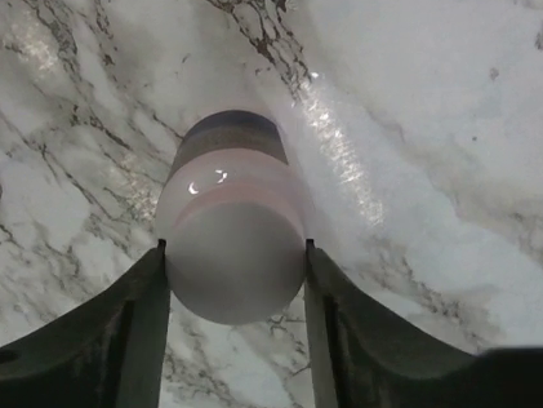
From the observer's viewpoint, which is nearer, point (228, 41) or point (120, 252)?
point (228, 41)

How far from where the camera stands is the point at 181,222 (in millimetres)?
133

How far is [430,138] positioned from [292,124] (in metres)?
0.060

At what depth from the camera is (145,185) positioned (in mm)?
219

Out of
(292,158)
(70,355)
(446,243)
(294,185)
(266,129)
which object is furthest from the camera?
(446,243)

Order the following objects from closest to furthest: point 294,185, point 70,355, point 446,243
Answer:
point 70,355, point 294,185, point 446,243

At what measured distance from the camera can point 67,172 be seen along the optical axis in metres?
0.214

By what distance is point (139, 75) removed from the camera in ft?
0.658

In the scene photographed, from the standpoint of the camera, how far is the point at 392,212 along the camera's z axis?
231 mm

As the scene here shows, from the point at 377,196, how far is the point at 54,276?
15.2 centimetres

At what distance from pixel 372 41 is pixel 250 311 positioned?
4.75 inches

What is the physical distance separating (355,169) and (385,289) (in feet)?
0.210

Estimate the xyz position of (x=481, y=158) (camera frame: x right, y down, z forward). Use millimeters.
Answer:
(92, -20, 224)

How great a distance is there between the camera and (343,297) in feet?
0.333

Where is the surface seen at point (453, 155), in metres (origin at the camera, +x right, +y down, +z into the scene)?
(0.080, -0.021, 0.223)

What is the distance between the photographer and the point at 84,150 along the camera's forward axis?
0.692 feet

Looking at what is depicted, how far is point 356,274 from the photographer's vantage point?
0.796 feet

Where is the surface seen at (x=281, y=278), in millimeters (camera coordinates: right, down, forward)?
(3, 20, 140)

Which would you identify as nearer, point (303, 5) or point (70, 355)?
point (70, 355)

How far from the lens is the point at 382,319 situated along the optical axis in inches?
3.58

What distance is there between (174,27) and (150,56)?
0.59 inches

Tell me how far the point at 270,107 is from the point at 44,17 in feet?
0.310
